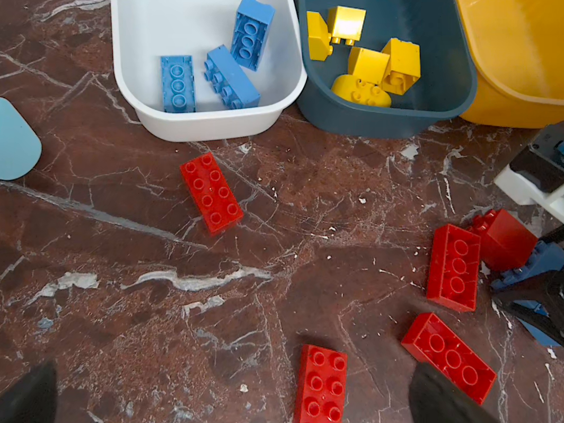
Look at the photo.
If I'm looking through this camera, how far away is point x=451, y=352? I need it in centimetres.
32.0 centimetres
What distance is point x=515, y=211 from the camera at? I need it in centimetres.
39.7 centimetres
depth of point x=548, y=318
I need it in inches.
12.7 inches
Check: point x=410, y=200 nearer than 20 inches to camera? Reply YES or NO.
YES
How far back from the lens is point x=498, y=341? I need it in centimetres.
35.3 centimetres
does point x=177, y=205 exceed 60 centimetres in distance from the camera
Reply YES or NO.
NO
